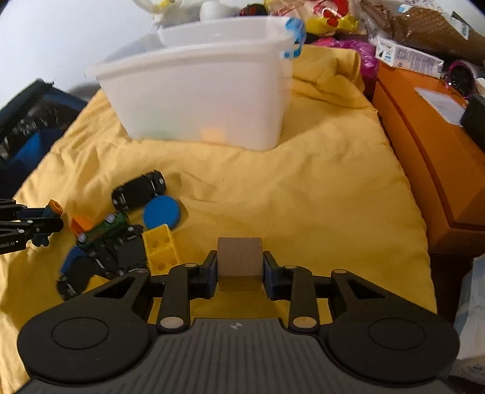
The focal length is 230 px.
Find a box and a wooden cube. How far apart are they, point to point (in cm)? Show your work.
Box: at (424, 151), depth ≈ 17.8 cm
Wooden cube: at (239, 258), depth ≈ 12.3 cm
Difference across the image ≈ 21.6 cm
Depth difference = 17.8 - 12.3 = 5.5 cm
Distance = √(difference across the image² + depth difference²) = √(21.6² + 5.5²) = 22.3 cm
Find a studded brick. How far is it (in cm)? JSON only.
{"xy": [161, 247], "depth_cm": 17.5}
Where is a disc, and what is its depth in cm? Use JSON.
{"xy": [162, 211], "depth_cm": 21.0}
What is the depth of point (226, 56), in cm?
17.0
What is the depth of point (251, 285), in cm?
12.3
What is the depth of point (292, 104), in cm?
32.2
